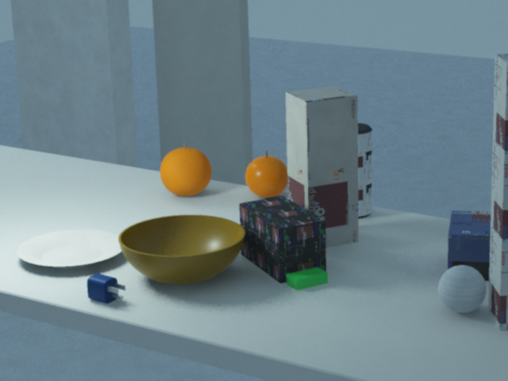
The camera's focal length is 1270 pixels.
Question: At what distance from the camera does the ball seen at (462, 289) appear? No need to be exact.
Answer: That's 5 ft.

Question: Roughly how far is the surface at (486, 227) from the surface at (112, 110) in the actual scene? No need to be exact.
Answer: They're about 8 ft apart.

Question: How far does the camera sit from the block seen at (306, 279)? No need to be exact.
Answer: Somewhere near 5 ft.

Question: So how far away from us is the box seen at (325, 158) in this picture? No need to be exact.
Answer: I'd estimate 6 ft.

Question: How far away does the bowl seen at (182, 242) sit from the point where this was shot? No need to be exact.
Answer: 6 ft, roughly.

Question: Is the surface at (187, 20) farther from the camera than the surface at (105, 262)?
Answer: yes

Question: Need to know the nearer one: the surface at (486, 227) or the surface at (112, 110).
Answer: Pretty sure it's the surface at (486, 227).

